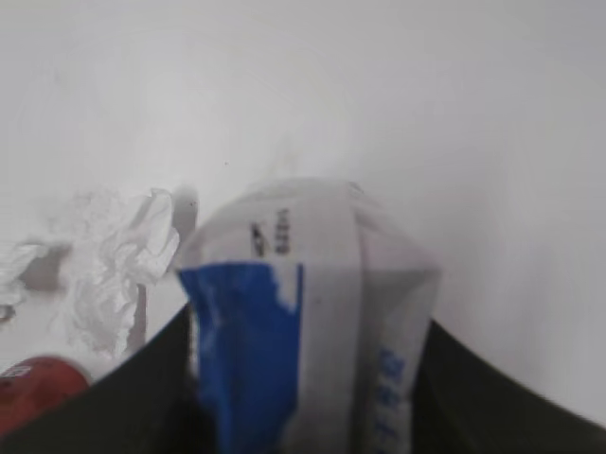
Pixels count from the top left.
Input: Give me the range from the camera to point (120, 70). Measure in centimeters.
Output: 26.4
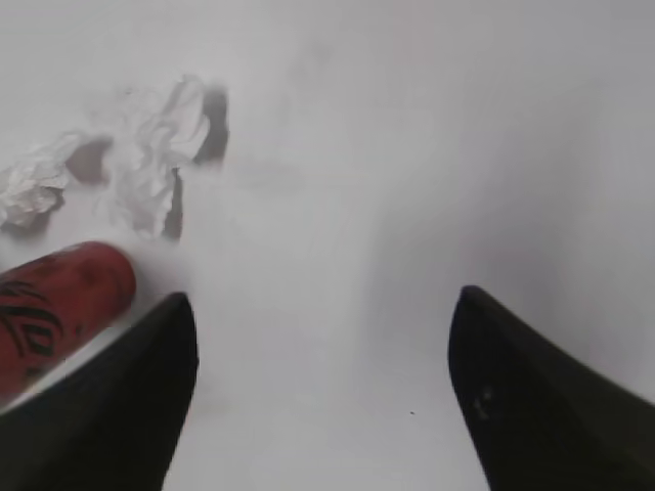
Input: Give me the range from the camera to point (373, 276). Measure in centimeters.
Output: 32.1
